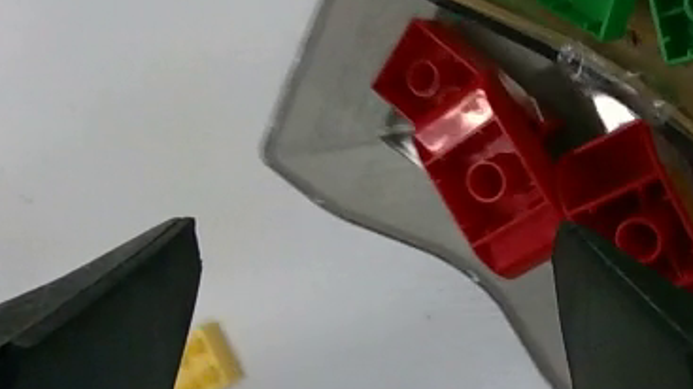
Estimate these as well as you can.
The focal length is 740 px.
> Suppose a radar at the camera lens pinged once. Would the echo off the yellow lego near 210,367 arrive before the echo off the red lego near 625,186?
No.
> Going straight to the yellow lego near 210,367 from the red lego near 625,186, does the wrist move toward the image's right or left side?
Left.
> If the yellow lego near 210,367 and the red lego near 625,186 swapped places, would the yellow lego near 210,367 look bigger to the camera afterward?
Yes.
> Which direction, left or right, should a viewer glance to move from the yellow lego near 210,367 over to the red lego near 625,186 in this picture?
Right.
